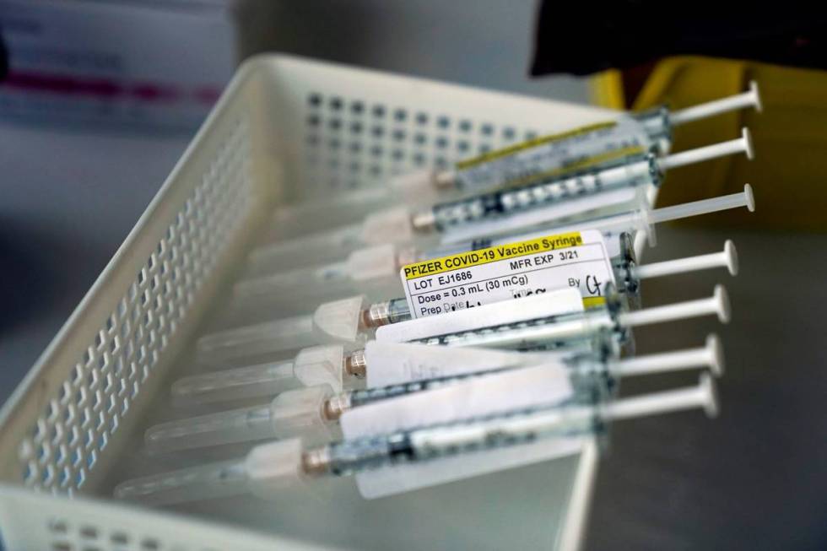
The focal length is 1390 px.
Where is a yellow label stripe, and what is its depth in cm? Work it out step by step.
Pixel: (491, 255)
Edges: (403, 272), (582, 238)
Apparent size = √((582 - 403)² + (272 - 238)²) = 182 px
Physical size ≈ 5.0 cm
Depth = focal length × physical size / apparent size = 1390 × 5.0 / 182 = 38.2 cm
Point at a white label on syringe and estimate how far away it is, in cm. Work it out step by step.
Pixel: (510, 273)
Edges: (405, 289), (609, 258)
Apparent size = √((609 - 405)² + (289 - 258)²) = 206 px
Physical size ≈ 5.7 cm
Depth = focal length × physical size / apparent size = 1390 × 5.7 / 206 = 38.5 cm
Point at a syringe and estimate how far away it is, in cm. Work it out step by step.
Pixel: (406, 446)
Edges: (115, 493), (714, 396)
Apparent size = √((714 - 115)² + (493 - 396)²) = 607 px
Physical size ≈ 15.5 cm
Depth = focal length × physical size / apparent size = 1390 × 15.5 / 607 = 35.5 cm
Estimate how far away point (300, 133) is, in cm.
51.0
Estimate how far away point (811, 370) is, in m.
0.445
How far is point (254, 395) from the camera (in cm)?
41.4
